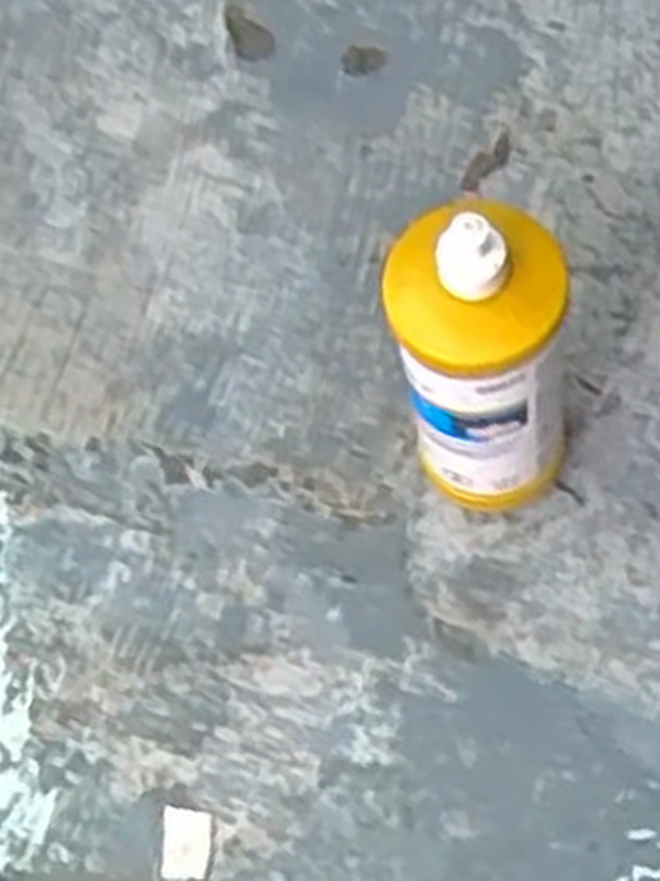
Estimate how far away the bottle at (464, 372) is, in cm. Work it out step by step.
Endpoints: (475, 196), (475, 509)
Real size ≈ 15.8 cm
Apparent size = 509 - 196 = 313 px
Focal length ≈ 1390 px
Depth = focal length × real size / apparent size = 1390 × 15.8 / 313 = 70.2 cm
